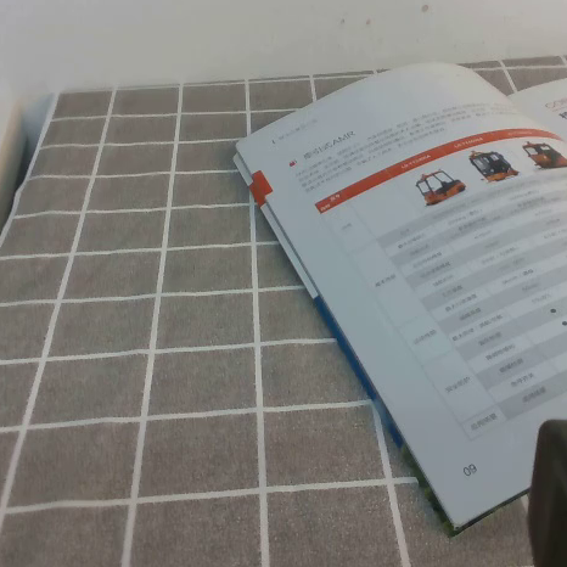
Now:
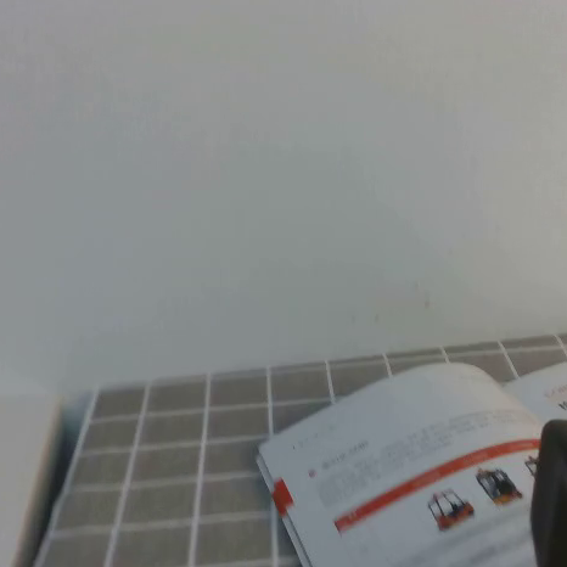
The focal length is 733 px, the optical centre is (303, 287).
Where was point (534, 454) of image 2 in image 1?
[532, 141]
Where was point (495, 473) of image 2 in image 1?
[490, 155]
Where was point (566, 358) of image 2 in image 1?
out of view
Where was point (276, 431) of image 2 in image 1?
[254, 130]
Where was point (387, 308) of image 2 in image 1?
[381, 11]
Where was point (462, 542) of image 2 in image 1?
[451, 213]
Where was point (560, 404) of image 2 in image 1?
[561, 114]
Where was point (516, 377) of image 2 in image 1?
[515, 91]
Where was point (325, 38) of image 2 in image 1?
out of view
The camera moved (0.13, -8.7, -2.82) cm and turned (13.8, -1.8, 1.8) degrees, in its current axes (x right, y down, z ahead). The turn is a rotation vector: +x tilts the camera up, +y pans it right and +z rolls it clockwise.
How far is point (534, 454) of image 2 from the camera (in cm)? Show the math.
In image 1: (532, 141)
Lens distortion: small
With the camera's turn undone = (532, 141) rotated by (-13.8, 1.8, -1.8) degrees = (551, 311)
Parallax in y = 311 - 454 = -143 px
Pixels from centre = 311 - 287 = 24 px
Depth = (focal length * move down - pixels from centre * move ahead) / parallax = (733 * (-8.7) - 24 * (-2.82)) / (-143) = (-6377.1 - (-67.68)) / (-143) = -6309.42 / (-143) = 44.1 cm
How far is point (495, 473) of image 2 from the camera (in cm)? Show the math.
In image 1: (490, 155)
Lens distortion: small
With the camera's turn undone = (490, 155) rotated by (-13.8, 1.8, -1.8) degrees = (510, 327)
Parallax in y = 327 - 473 = -146 px
Pixels from centre = 327 - 287 = 40 px
Depth = (focal length * move down - pixels from centre * move ahead) / parallax = (733 * (-8.7) - 40 * (-2.82)) / (-146) = (-6377.1 - (-112.8)) / (-146) = -6264.3 / (-146) = 42.9 cm
